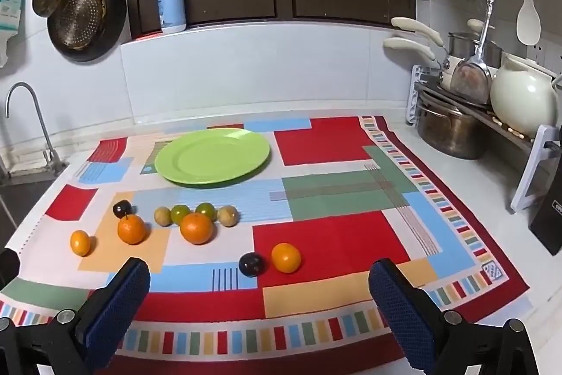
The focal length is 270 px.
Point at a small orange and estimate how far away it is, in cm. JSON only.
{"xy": [195, 227], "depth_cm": 31.1}
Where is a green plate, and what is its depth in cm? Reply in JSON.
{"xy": [215, 154], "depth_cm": 51.8}
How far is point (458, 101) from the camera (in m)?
0.43
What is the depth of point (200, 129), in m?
0.61
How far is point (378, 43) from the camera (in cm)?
54.1
